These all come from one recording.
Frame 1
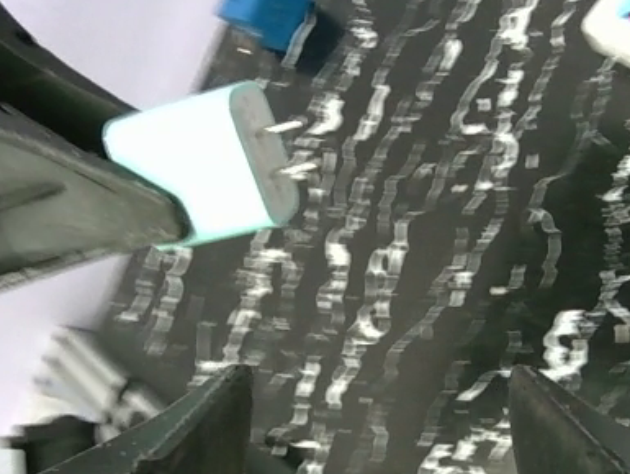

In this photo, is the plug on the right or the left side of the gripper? left
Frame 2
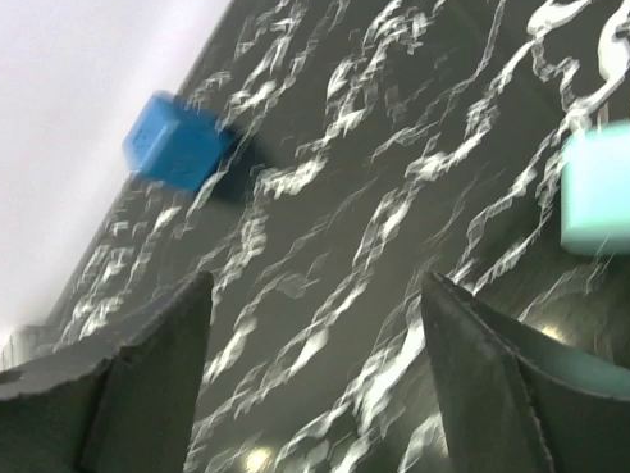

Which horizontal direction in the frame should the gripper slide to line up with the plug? right
